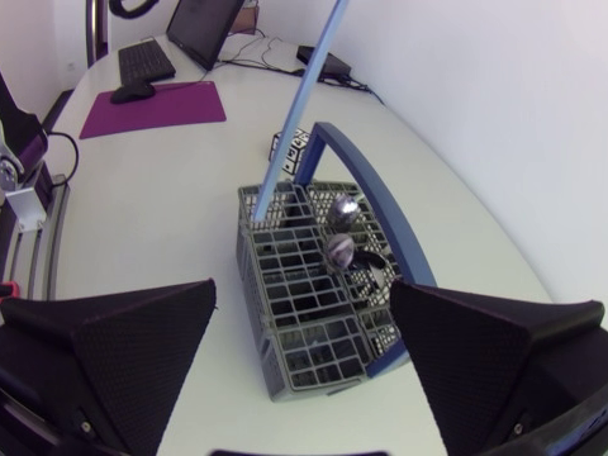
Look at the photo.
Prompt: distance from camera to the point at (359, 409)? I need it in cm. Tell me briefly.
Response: About 28.4cm from the camera.

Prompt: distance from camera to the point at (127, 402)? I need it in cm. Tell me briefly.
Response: About 4.7cm from the camera.

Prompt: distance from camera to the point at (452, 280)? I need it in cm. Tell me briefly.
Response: About 44.6cm from the camera.

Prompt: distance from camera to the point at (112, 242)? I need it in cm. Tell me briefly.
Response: About 34.7cm from the camera.

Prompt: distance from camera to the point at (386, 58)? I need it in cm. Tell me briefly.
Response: About 82.4cm from the camera.

